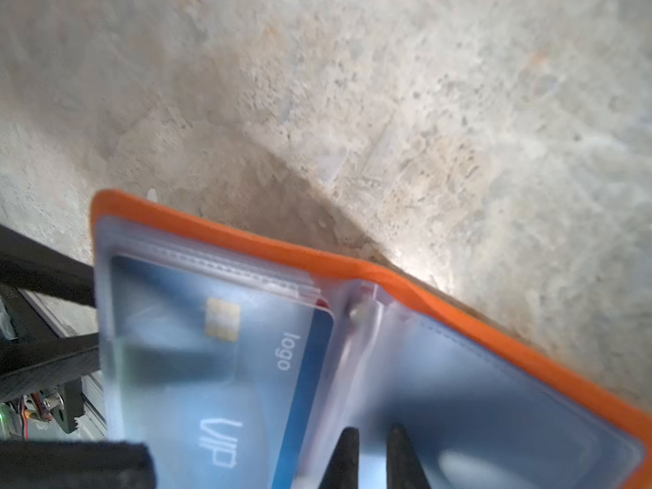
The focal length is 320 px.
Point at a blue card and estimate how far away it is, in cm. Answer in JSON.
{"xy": [205, 389], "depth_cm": 8.9}
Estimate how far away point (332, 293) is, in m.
0.08
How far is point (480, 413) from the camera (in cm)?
8.0
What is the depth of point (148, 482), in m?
0.07
